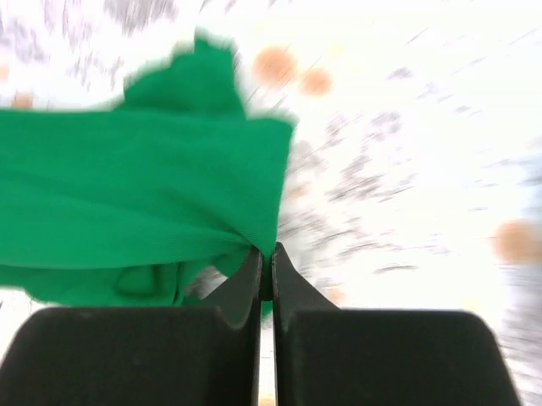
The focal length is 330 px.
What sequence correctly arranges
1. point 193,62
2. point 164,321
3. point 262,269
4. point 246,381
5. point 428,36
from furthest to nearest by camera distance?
1. point 428,36
2. point 193,62
3. point 262,269
4. point 246,381
5. point 164,321

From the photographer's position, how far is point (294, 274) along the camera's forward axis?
103 millimetres

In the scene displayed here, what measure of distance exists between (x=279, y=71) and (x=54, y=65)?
204mm

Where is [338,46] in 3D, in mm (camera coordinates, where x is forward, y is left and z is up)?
(288, -58, 139)

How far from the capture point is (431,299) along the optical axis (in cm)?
27.4

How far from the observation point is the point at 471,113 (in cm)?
28.0

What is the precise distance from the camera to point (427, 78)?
283 mm

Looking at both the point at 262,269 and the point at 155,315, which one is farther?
the point at 262,269

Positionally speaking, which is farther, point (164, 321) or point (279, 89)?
point (279, 89)

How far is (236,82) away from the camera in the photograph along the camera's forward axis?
0.951 ft

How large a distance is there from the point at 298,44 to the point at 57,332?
303 millimetres

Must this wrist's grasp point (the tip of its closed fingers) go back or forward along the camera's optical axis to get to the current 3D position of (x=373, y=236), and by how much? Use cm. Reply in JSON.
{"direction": "forward", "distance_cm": 12.9}

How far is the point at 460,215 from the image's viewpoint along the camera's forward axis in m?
0.28

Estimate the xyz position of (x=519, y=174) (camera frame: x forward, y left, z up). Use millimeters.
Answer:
(276, -208, 27)

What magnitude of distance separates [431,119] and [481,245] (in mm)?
114

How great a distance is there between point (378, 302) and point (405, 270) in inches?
1.36

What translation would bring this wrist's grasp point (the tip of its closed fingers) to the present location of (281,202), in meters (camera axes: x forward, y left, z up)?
(0.133, -0.010, 0.023)

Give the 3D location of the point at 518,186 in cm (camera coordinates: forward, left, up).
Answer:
(27.5, -20.7, 1.7)

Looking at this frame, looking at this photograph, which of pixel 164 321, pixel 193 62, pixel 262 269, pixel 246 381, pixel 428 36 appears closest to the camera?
pixel 164 321

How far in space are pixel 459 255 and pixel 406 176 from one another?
78 millimetres

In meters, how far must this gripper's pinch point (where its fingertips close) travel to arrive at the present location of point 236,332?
0.11

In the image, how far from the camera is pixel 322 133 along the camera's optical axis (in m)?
0.28

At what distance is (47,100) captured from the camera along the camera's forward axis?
0.972 feet

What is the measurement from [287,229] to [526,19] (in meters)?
0.27

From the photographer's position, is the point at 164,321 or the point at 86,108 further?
the point at 86,108

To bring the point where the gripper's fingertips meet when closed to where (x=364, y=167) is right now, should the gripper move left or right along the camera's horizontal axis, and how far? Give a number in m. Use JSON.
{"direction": "right", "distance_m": 0.080}

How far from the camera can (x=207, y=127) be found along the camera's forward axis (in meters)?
0.23
